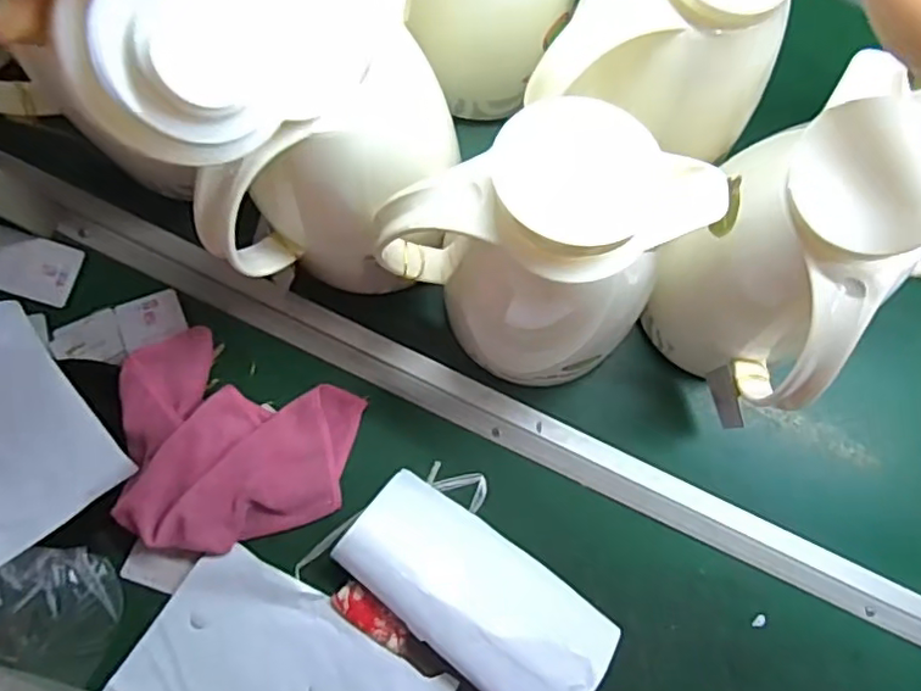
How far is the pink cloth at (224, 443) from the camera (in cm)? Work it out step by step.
Edge pixels: (120, 412), (364, 412)
Actual size ≈ 19.1 cm
Apparent size = 364 − 120 = 244 px
Focal length ≈ 680 px
Depth = focal length × actual size ÷ apparent size = 680 × 19.1 ÷ 244 = 53.2 cm
